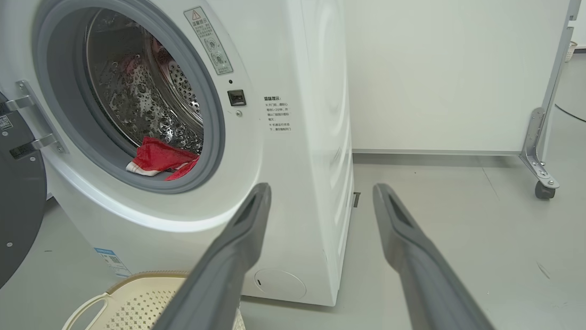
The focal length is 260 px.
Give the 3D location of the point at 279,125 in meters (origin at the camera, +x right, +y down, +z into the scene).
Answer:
(-0.019, -0.049, 0.340)

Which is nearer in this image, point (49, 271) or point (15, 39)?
point (15, 39)

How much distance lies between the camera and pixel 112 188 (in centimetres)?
52.6

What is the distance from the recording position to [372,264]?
2.066ft

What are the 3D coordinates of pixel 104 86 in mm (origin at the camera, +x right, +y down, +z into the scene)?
(-367, -152, 537)

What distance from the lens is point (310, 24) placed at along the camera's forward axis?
1.147 ft

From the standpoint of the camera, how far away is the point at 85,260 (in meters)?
0.80

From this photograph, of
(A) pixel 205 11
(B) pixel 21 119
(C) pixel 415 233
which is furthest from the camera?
(B) pixel 21 119

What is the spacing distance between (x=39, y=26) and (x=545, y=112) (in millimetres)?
1195

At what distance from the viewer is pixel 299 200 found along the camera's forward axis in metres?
0.39

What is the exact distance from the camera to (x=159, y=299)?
0.55 m

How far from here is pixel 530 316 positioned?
0.44 meters

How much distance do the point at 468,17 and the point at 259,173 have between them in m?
0.76

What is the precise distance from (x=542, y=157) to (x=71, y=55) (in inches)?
49.21

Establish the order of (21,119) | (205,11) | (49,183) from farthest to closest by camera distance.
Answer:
(49,183) → (21,119) → (205,11)

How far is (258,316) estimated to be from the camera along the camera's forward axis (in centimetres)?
55.7

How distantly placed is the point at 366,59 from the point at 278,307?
0.77 m

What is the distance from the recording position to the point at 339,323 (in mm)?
511

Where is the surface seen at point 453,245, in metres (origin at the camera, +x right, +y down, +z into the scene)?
(0.409, 0.206, 0.631)

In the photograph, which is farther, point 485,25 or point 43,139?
point 485,25

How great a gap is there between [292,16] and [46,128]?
0.50 meters

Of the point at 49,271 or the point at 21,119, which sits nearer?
the point at 21,119

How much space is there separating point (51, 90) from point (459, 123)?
1031 millimetres
